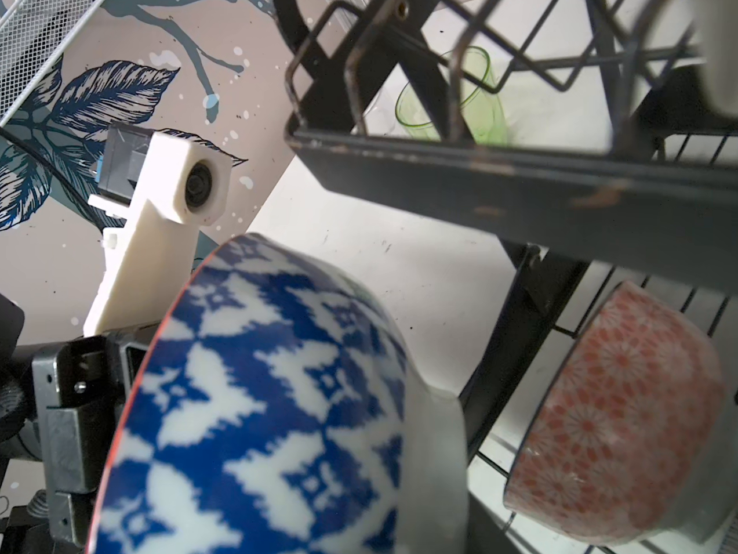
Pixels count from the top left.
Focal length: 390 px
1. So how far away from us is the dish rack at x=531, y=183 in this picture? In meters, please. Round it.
Close to 0.06m.
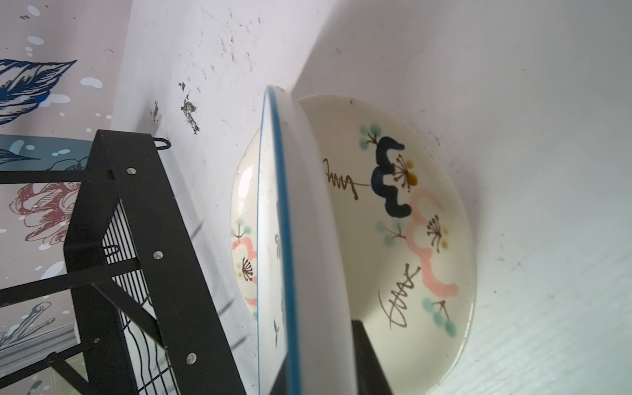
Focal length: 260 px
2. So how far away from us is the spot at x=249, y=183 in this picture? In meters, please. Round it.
Close to 0.17m.
